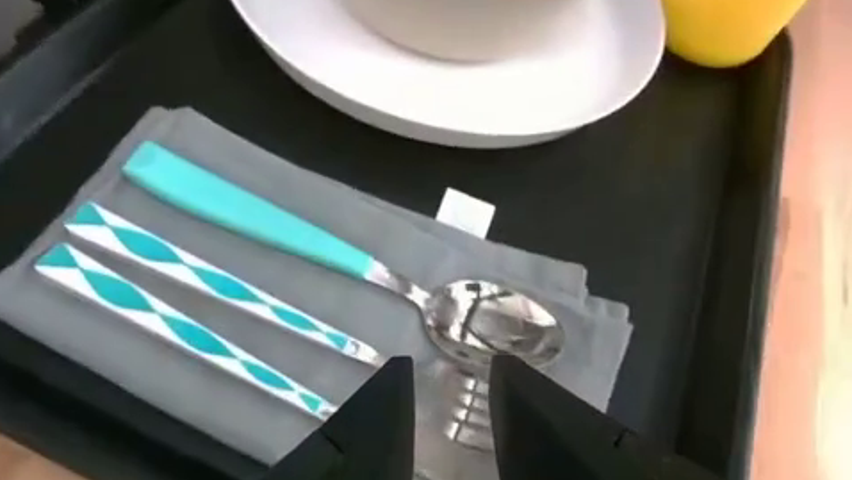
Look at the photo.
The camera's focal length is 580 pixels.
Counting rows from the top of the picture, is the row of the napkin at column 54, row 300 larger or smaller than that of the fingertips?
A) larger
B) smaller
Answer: B
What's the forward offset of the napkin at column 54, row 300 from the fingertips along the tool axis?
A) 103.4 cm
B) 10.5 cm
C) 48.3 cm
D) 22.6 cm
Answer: B
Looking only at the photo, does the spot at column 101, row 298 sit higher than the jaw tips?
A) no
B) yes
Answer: B
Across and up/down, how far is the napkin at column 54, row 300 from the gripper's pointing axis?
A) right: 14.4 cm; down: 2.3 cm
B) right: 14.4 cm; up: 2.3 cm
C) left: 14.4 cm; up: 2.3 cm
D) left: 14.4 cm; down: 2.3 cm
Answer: D
